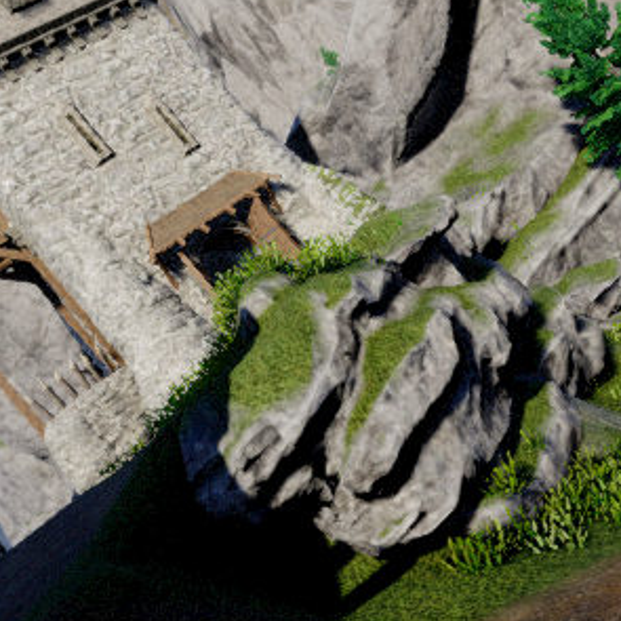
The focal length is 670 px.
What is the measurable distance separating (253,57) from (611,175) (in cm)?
3446

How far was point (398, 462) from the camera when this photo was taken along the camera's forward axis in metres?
10.4

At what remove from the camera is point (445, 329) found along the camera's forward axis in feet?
38.2

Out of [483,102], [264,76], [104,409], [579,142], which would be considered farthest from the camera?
[264,76]

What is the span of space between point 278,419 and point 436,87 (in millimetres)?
28358

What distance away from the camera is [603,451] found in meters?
13.5

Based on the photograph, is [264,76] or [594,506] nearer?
[594,506]

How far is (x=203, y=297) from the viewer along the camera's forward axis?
25443 millimetres

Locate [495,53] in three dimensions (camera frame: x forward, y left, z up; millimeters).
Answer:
(34910, -9571, 13185)

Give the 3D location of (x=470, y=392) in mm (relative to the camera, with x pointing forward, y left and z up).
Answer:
(11732, -2812, -1450)

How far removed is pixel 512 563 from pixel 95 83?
23.7 metres

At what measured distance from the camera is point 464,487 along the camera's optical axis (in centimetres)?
1089

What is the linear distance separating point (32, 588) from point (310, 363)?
6607 mm

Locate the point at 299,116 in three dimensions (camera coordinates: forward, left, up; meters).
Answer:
(37.63, 0.55, 10.69)

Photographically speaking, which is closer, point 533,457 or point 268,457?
point 268,457

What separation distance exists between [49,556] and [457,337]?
9.46 m

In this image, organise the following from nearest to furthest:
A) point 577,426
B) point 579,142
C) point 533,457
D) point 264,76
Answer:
point 533,457 → point 577,426 → point 579,142 → point 264,76

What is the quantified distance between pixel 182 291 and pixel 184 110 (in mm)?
7709

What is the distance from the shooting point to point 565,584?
8.85 m

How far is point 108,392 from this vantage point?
25.8 meters

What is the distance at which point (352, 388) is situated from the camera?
11.1m

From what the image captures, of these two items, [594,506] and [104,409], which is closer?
[594,506]

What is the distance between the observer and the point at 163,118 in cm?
2694
